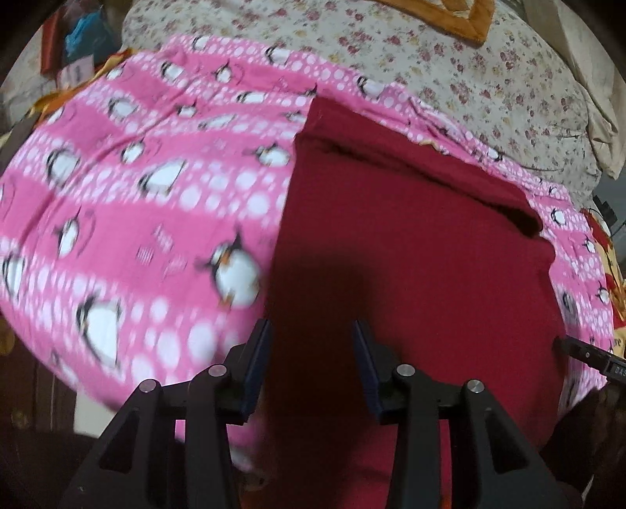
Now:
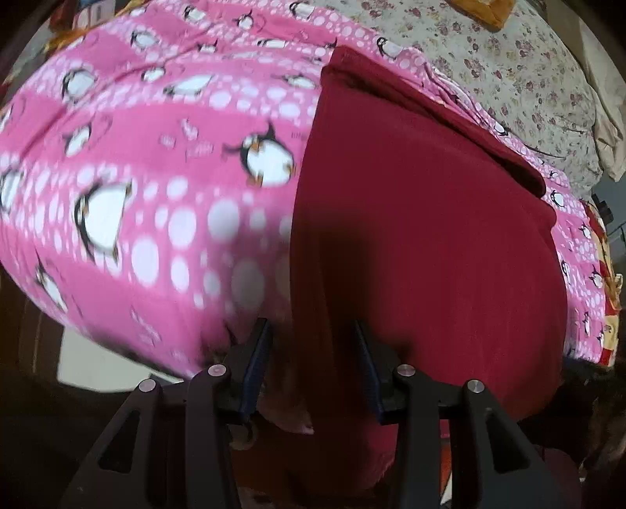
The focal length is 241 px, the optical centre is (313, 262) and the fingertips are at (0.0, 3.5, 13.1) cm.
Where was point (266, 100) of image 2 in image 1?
[234, 194]
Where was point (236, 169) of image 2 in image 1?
[208, 288]
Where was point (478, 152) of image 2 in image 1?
[469, 204]
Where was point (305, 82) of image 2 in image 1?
[278, 156]
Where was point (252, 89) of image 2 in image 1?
[221, 179]
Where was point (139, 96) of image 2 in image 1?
[118, 187]
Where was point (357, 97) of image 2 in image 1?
[332, 164]
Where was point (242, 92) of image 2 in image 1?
[211, 186]
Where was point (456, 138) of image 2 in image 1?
[444, 194]
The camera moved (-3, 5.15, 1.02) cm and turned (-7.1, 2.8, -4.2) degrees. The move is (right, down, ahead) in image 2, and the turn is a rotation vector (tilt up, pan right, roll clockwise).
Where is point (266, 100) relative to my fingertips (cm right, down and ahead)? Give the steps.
Same point in image 1: (234, 194)
Lens distortion: too large to triangulate
Depth: about 16.9 cm
Right of the camera: about -4.0 cm
Down from the camera: about -13.8 cm
Offset = (right, down, depth) - fingertips = (-4.0, -13.8, 16.9) - (0.0, 3.5, 13.1) = (-4.0, -17.3, 3.8) cm
Between the fingers? no
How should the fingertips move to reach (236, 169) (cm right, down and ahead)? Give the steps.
Same point in image 1: (208, 288)
Lens distortion: too large to triangulate
Depth: about 13.6 cm
Right of the camera: about -4.7 cm
Down from the camera: about -5.8 cm
Offset = (right, down, depth) - fingertips = (-4.7, -5.8, 13.6) - (0.0, 3.5, 13.1) = (-4.7, -9.3, 0.5) cm
Between the fingers? no
